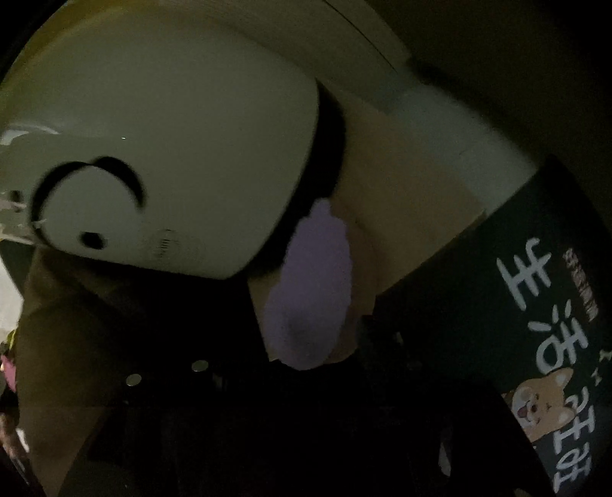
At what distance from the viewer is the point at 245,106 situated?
11.5 cm

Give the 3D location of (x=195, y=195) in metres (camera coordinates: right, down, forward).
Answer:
(-0.065, -0.038, 0.125)

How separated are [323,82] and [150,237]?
0.749 feet

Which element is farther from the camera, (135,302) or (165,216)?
(135,302)

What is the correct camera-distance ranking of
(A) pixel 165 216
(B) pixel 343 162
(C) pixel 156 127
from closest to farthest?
(C) pixel 156 127 < (A) pixel 165 216 < (B) pixel 343 162

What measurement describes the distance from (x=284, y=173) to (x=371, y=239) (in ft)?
0.229

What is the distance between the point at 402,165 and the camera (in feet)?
0.438

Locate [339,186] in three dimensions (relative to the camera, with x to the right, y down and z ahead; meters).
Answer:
(0.027, -0.055, 0.172)

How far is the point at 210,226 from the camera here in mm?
143

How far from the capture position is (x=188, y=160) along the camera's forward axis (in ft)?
0.367

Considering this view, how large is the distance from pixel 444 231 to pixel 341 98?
0.531ft

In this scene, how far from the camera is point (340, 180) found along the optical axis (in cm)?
17.2

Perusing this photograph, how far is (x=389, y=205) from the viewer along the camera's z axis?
0.139 m

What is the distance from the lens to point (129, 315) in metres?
0.179

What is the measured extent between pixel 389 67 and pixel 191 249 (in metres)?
0.412

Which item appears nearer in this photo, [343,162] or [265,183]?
[265,183]

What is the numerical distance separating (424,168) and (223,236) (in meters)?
0.137

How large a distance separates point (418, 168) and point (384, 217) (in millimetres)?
39

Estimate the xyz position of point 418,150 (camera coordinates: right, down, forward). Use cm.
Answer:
(7.2, -7.0, 12.6)

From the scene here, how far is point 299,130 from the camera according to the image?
0.137m

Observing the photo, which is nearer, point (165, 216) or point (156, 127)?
point (156, 127)

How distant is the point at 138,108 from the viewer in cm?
8.4

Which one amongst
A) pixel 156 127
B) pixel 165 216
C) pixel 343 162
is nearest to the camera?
pixel 156 127
